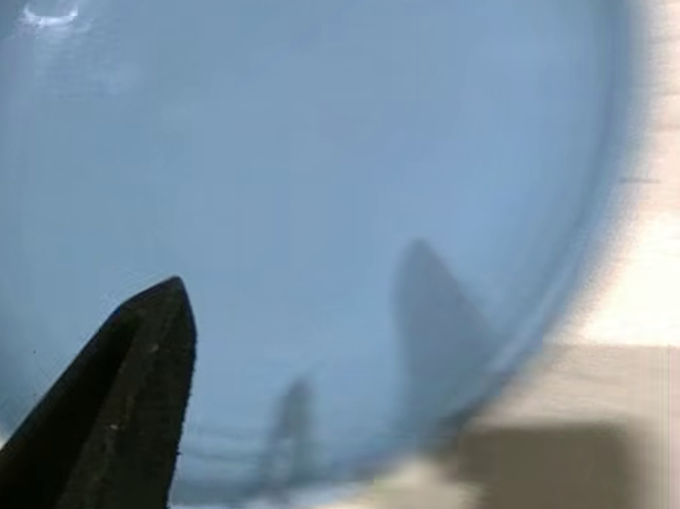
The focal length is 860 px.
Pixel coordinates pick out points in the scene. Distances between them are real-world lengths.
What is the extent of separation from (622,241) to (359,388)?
0.218 feet

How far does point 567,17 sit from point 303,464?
0.117 meters

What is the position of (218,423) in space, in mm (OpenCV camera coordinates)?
(-29, 41, 209)

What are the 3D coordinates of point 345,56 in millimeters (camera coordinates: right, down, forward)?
(2, -48, 219)

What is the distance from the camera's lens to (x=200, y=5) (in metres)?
0.245

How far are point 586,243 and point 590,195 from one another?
11mm

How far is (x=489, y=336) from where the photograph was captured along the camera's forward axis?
0.595 feet

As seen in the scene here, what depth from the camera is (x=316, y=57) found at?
22.3cm

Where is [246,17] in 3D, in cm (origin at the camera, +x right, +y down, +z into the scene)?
(-2.4, -6.1, 23.7)

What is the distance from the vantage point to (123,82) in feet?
0.826

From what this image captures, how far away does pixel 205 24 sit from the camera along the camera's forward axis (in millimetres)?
243

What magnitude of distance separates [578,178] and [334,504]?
88mm

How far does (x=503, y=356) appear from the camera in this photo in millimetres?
178

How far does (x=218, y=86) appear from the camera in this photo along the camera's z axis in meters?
0.237

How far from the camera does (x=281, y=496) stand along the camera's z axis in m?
0.192

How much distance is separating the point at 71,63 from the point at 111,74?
0.015 m

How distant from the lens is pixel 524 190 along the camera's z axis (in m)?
0.186
